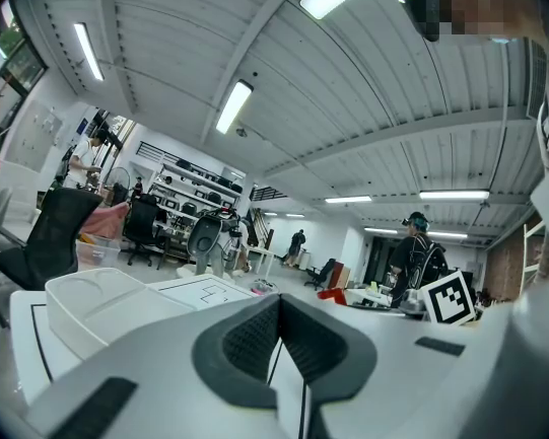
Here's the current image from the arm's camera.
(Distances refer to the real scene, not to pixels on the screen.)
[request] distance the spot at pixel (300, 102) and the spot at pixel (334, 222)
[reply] 3.95 m
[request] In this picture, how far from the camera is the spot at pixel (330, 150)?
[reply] 2.41 m
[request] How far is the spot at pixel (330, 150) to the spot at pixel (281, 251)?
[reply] 3.89 m
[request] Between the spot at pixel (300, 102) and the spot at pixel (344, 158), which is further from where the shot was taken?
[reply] the spot at pixel (344, 158)
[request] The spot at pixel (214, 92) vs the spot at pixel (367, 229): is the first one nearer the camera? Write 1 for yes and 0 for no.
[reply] 1
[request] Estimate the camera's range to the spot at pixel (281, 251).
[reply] 5.42 m
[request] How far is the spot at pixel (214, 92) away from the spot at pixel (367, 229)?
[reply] 5.62 m
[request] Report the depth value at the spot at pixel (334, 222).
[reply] 4.92 m
